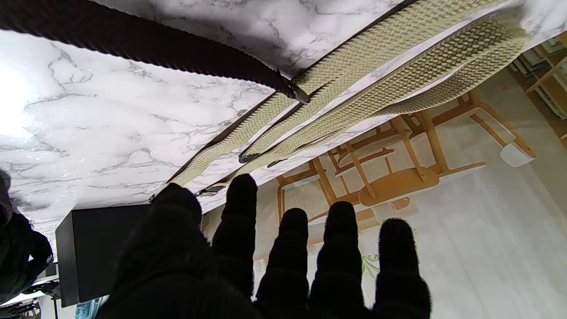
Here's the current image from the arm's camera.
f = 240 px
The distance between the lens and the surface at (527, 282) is 0.437 m.
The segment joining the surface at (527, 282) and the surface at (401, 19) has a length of 0.548 m.
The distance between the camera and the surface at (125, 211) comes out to 0.449 m.
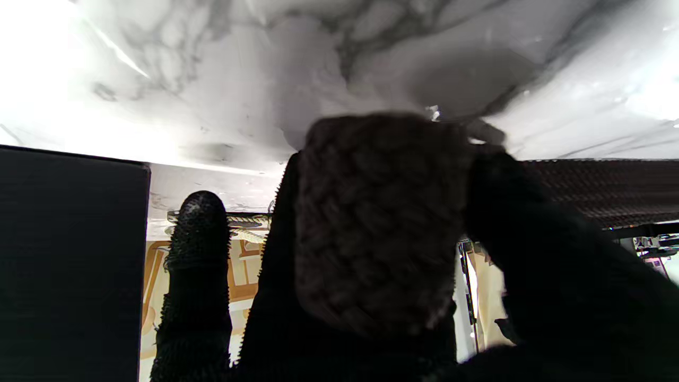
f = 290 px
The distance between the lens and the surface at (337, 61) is 0.069 m.
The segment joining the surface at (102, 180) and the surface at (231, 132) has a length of 0.057 m.
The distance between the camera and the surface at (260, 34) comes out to 0.059 m.
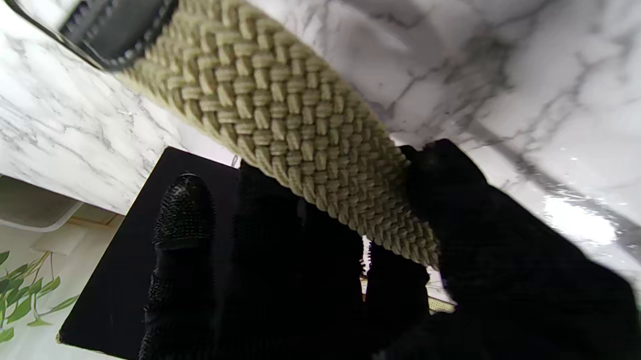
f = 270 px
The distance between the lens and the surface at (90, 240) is 0.529 m.
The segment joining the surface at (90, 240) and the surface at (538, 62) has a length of 0.692 m.
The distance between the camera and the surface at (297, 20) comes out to 0.108 m.
